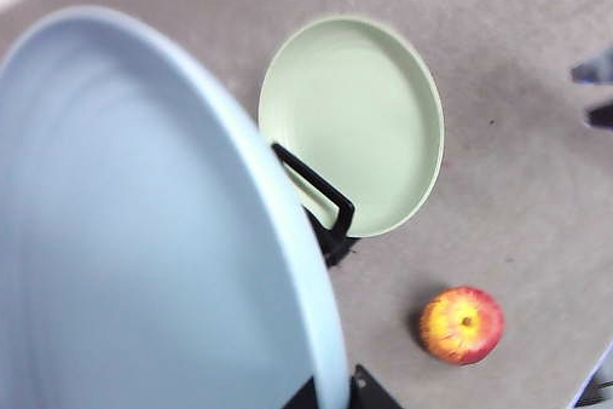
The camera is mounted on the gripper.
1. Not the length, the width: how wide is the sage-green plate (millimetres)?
189 mm.
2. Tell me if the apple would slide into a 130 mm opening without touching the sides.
Yes.
